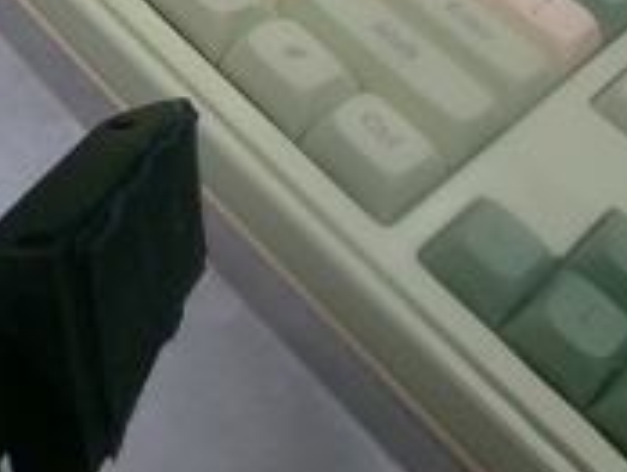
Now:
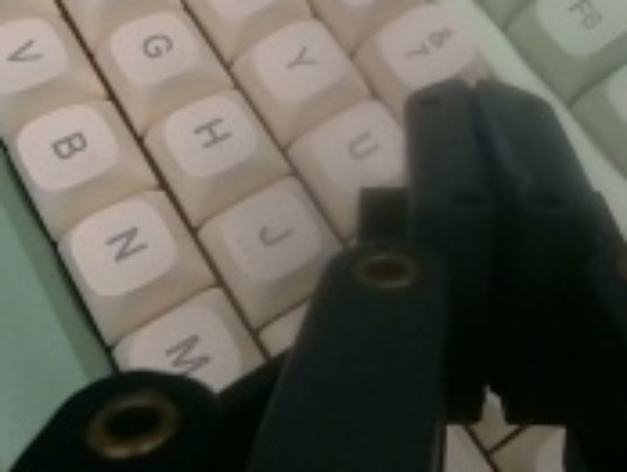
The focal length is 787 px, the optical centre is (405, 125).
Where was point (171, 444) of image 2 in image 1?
on the gripper
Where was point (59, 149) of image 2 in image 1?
out of view
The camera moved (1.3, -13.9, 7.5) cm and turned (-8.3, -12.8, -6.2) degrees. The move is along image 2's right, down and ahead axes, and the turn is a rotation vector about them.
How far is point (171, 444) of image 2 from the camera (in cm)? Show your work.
In image 1: it moves with the camera, so can't triangulate
Depth ~ 5.7 cm
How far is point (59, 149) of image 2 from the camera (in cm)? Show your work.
In image 1: out of view, so can't triangulate
Depth ~ 11.9 cm
